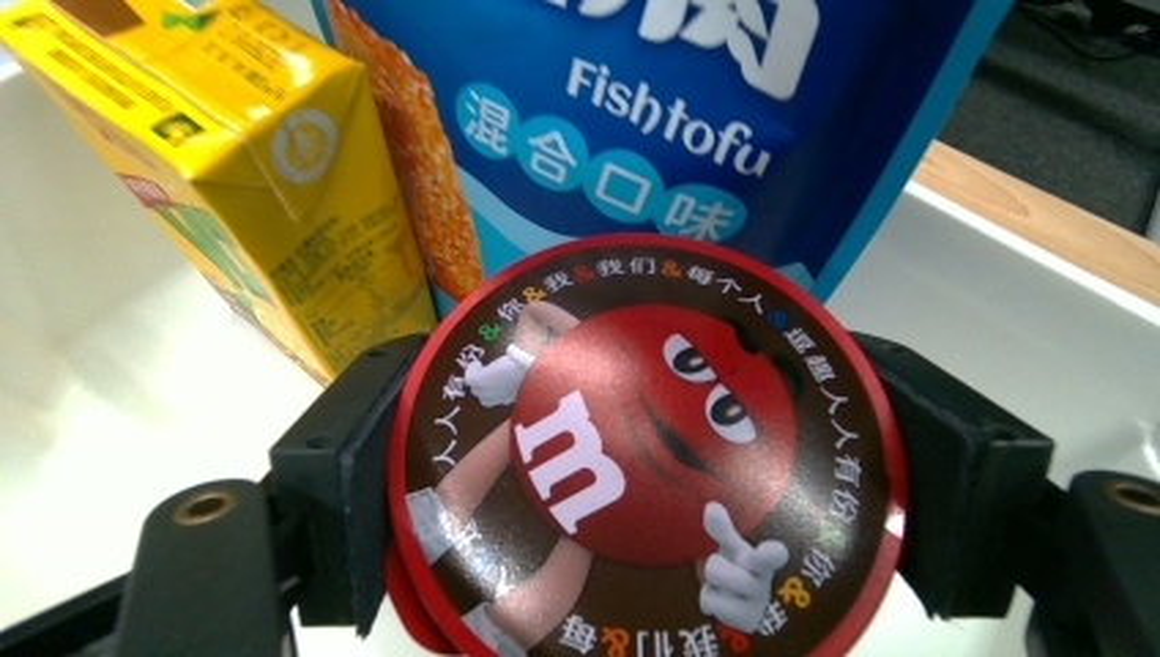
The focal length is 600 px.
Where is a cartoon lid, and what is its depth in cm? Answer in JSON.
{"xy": [647, 488], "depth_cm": 7.4}
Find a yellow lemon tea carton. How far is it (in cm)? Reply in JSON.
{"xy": [220, 105], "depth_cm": 10.7}
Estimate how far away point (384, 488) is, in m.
0.075
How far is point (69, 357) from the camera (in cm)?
19.3
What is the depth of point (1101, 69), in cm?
144.1
